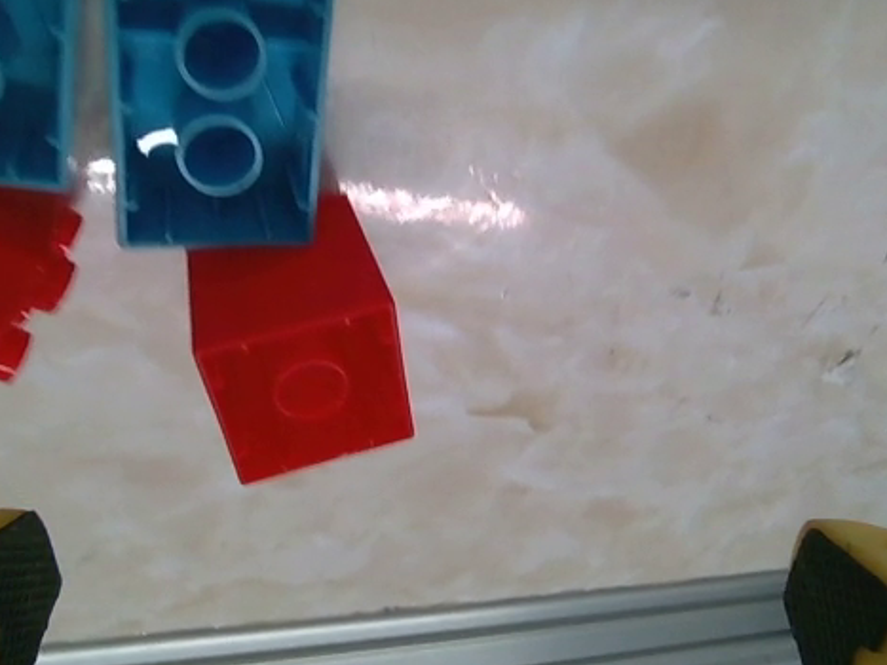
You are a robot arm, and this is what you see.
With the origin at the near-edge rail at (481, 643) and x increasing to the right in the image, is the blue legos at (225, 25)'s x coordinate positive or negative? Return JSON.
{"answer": "negative"}

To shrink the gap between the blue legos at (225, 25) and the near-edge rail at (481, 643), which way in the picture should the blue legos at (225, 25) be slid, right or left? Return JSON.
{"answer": "right"}

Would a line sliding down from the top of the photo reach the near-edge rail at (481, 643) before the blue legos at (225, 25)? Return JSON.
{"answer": "no"}

